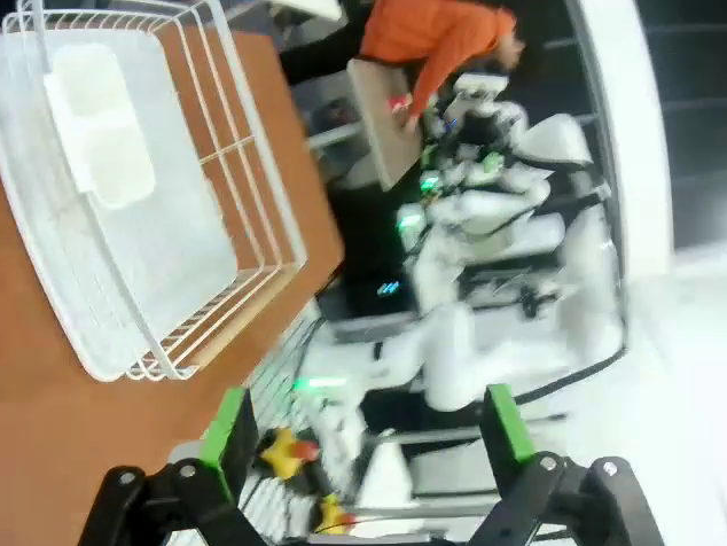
Of the two, the rack seen at (171, 263) and the point at (339, 463), the farther is the point at (339, 463).
Measured from the camera, the farther of the point at (389, 383) and the point at (548, 95) is the point at (548, 95).
Between the point at (505, 361) and the rack seen at (171, 263), the distance is 24.5 inches.
distance from the point at (86, 102) to the point at (339, 463) is roughly 38.3 inches
